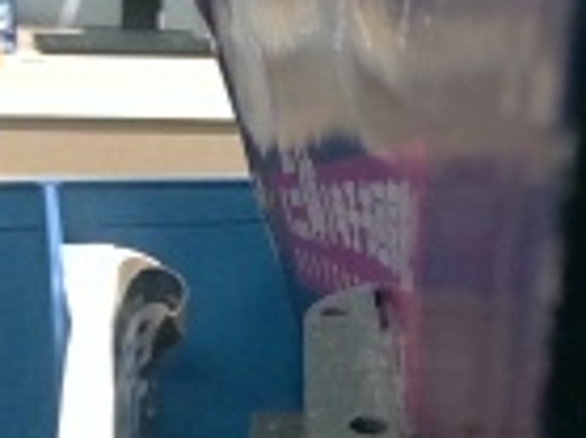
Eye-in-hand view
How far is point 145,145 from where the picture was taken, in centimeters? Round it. approx. 142 cm
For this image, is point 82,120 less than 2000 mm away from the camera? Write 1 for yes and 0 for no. 1
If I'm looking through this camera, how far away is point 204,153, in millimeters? approx. 1445 mm
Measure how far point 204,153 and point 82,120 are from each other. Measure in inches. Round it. approx. 7 in
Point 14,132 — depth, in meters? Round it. approx. 1.39 m
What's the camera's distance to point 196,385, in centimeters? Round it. approx. 28 cm
